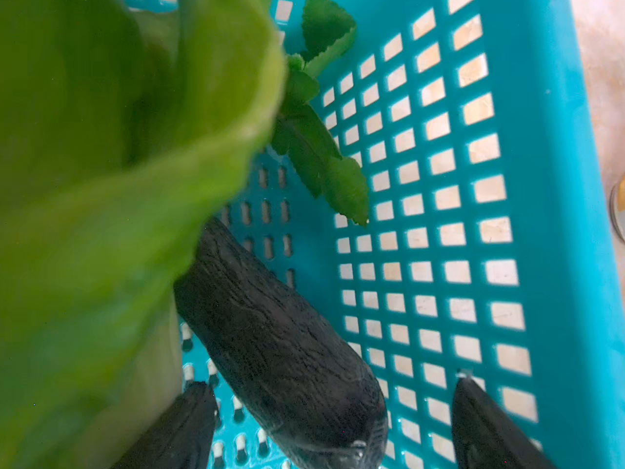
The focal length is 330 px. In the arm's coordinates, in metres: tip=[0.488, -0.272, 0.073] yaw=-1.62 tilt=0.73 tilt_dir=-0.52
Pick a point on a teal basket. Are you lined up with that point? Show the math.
Teal basket: at (566, 190)
Where the gripper would land if it went straight down: (324, 401)
Offset right in the picture ≈ 0.043 m
Offset up in the picture ≈ 0.051 m
Picture right, in the arm's axes = (cos(yaw), sin(yaw)) = (cos(-1.62), sin(-1.62)) = (-0.049, -0.999)
Picture up, in the arm's axes = (-sin(yaw), cos(yaw)) = (0.999, -0.049)
Move = offset right × picture right + offset up × picture up = 0.043 × (-0.049, -0.999) + 0.051 × (0.999, -0.049) = (0.049, -0.045) m
New position = tip + move = (0.488, -0.272) + (0.049, -0.045) = (0.537, -0.317) m
Length of the move = √(0.049² + (-0.045)²) = 0.067 m
Lined up (within 0.02 m)? 0.067 ≥ 0.02, so no
